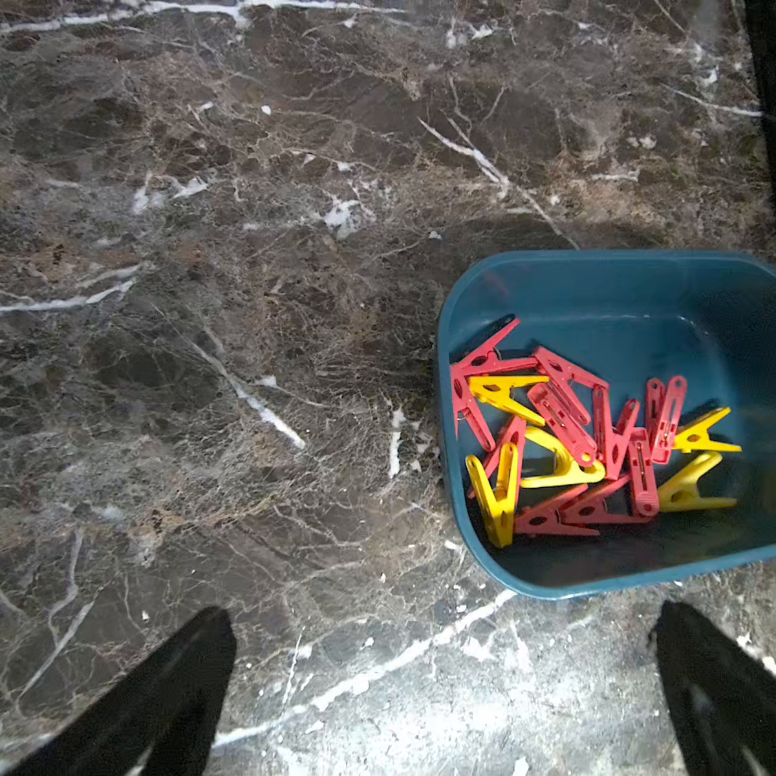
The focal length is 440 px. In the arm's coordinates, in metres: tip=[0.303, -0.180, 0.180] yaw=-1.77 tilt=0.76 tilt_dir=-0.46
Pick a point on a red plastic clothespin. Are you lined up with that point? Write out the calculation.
Red plastic clothespin: at (663, 399)
Where the gripper would land if it went straight down: (371, 546)
Error right in the image: about 0.194 m
Error up in the image: about 0.086 m
Image right, in the arm's axes = (cos(yaw), sin(yaw)) = (cos(-1.77), sin(-1.77)) = (-0.198, -0.980)
Image up, in the arm's axes = (-sin(yaw), cos(yaw)) = (0.980, -0.198)
Move = error right * image right + error up * image up = 0.194 * (-0.198, -0.980) + 0.086 * (0.980, -0.198) = (0.046, -0.207) m
Target = tip + move = (0.303, -0.180) + (0.046, -0.207) = (0.349, -0.387) m
Length of the move = sqrt(0.046^2 + (-0.207)^2) = 0.212 m
Lined up (within 0.02 m)? 0.212 >= 0.02, so no
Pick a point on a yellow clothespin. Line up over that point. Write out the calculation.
Yellow clothespin: at (679, 491)
Where the gripper would land if it went straight down: (371, 546)
Error right in the image: about 0.202 m
Error up in the image: about 0.029 m
Image right, in the arm's axes = (cos(yaw), sin(yaw)) = (cos(-1.77), sin(-1.77)) = (-0.198, -0.980)
Image up, in the arm's axes = (-sin(yaw), cos(yaw)) = (0.980, -0.198)
Move = error right * image right + error up * image up = 0.202 * (-0.198, -0.980) + 0.029 * (0.980, -0.198) = (-0.012, -0.204) m
Target = tip + move = (0.303, -0.180) + (-0.012, -0.204) = (0.291, -0.384) m
Length of the move = sqrt((-0.012)^2 + (-0.204)^2) = 0.204 m
Lined up before moving (within 0.02 m)? 0.204 >= 0.02, so no
